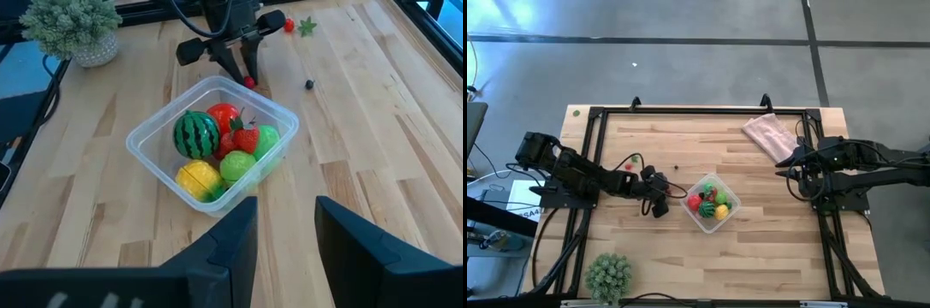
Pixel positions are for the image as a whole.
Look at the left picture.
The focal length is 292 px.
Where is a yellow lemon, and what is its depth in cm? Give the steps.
Location: (199, 179)
Opposite edges: (184, 164), (213, 193)
Span in the image = √((213 − 184)² + (193 − 164)²) = 41 px
Real span ≈ 5.2 cm
Depth = focal length × real span / span in the image = 292 × 5.2 / 41 = 37.0 cm
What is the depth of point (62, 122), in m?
0.505
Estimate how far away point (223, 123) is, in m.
0.393
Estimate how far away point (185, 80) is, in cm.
55.3
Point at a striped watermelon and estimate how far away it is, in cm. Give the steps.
Location: (196, 135)
Opposite edges: (194, 159), (198, 111)
Span in the image = √((198 − 194)² + (159 − 111)²) = 48 px
Real span ≈ 6.2 cm
Depth = focal length × real span / span in the image = 292 × 6.2 / 48 = 37.7 cm
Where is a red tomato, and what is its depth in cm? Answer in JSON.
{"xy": [226, 116], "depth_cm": 39.6}
